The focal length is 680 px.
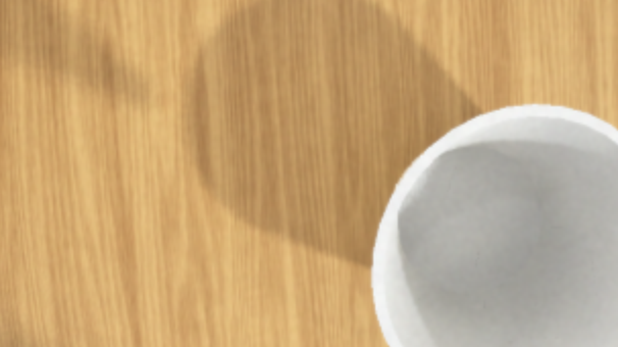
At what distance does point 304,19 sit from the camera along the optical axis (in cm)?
24.6

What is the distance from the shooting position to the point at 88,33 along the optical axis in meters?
0.246

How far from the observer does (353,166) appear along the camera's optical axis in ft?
0.825

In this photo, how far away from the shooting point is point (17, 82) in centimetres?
24.8

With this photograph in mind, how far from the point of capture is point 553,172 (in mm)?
226

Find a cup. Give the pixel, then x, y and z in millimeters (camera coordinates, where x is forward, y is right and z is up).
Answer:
(525,262), at (251, 83, -34)
